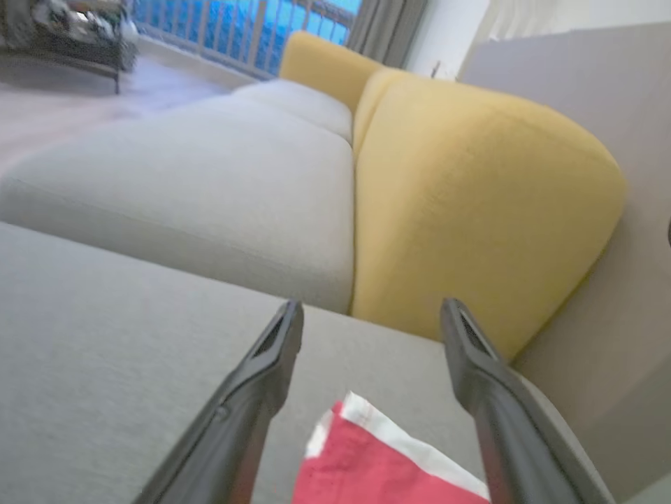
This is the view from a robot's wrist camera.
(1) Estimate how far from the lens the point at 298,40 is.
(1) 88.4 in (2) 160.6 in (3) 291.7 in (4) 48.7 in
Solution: (1)
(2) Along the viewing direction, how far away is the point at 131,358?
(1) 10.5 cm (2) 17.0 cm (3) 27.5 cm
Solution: (3)
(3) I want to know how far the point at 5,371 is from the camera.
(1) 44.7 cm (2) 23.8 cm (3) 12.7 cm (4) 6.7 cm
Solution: (2)
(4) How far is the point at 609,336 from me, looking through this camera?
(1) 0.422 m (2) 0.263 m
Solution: (1)
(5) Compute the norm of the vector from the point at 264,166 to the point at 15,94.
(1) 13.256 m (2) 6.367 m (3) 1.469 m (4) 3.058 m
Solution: (3)
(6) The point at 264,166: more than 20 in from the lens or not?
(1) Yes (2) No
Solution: (1)
